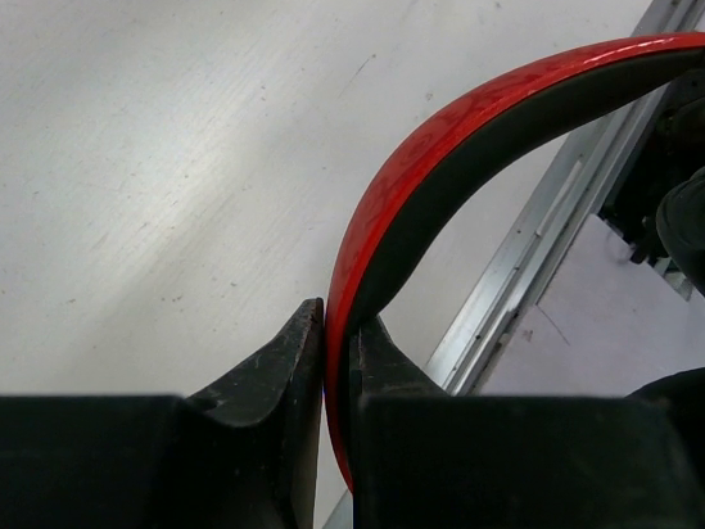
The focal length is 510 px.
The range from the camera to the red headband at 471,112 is 11 centimetres.
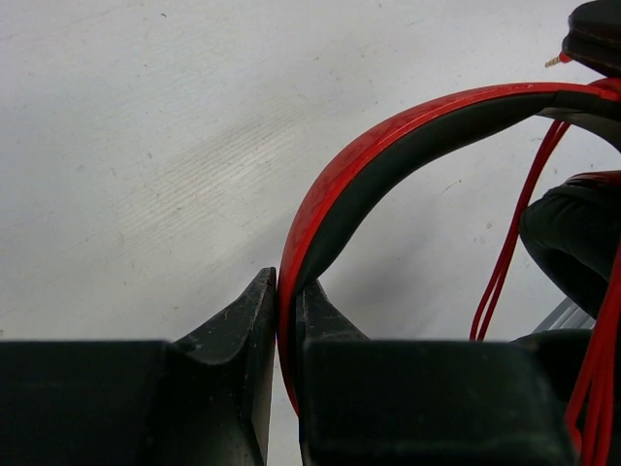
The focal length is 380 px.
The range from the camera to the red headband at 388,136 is 11 centimetres.
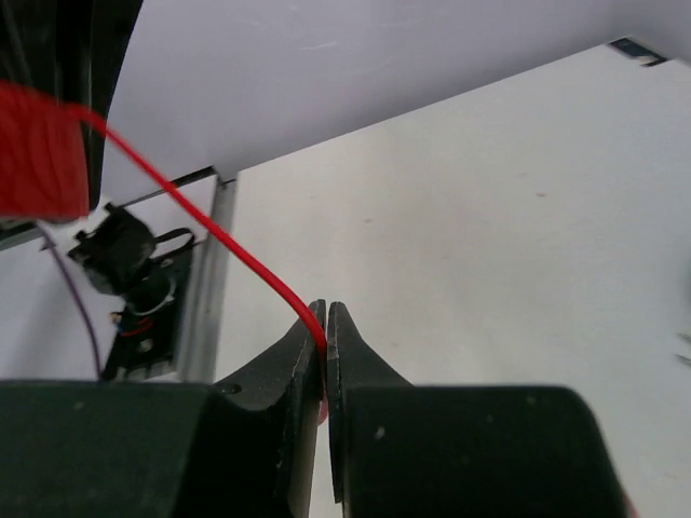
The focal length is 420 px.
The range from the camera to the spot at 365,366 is 9 centimetres.
